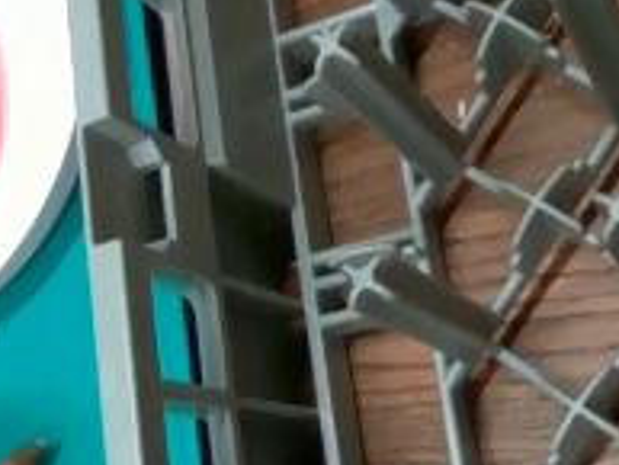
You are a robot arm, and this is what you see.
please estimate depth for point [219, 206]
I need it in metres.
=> 0.276
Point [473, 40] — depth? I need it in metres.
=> 0.310
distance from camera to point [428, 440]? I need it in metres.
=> 0.286
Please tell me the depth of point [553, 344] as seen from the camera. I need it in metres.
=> 0.279
